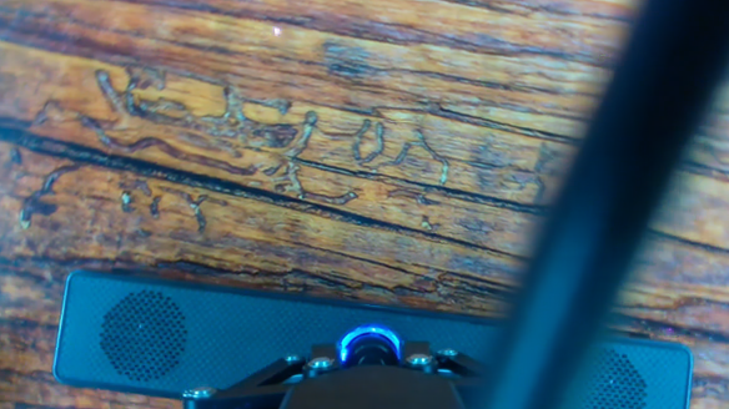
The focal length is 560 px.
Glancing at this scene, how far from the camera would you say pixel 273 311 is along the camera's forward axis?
0.915 feet

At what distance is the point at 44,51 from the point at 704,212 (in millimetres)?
401

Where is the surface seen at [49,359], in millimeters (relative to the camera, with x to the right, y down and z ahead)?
(-190, 94, 343)

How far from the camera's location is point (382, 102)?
0.333 m

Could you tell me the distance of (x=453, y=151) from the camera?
33.2cm

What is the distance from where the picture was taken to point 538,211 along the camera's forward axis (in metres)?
0.330

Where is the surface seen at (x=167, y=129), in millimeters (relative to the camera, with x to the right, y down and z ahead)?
(-117, -45, 339)

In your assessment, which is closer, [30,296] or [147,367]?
[147,367]

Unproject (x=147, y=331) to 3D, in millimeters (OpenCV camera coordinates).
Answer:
(-108, 63, 285)

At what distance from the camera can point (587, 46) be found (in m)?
0.327

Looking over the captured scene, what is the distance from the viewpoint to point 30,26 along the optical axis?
1.120ft

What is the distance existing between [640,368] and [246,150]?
0.242 metres

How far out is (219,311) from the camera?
0.919 ft

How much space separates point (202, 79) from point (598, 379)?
0.272m

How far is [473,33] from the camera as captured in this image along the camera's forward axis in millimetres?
330

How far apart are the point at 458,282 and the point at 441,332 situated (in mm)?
59

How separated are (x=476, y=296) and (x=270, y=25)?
0.201 metres

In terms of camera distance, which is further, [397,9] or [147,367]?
[397,9]

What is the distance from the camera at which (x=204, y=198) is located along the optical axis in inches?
13.31

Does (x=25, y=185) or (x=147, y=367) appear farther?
(x=25, y=185)

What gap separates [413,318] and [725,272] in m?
0.192
